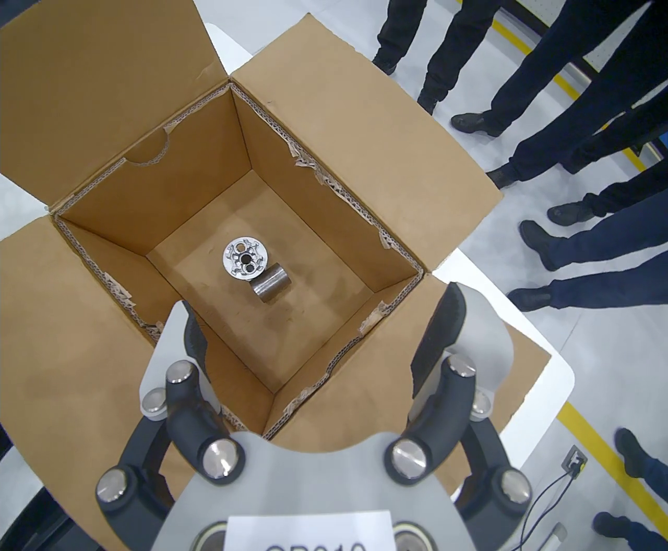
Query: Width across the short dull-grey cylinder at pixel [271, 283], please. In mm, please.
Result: about 50 millimeters
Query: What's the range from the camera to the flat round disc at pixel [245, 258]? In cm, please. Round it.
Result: about 33 centimeters
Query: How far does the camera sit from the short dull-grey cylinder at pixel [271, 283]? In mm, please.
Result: about 346 millimeters
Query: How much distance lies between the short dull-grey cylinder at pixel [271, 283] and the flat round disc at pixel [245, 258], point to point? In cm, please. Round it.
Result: about 5 centimeters
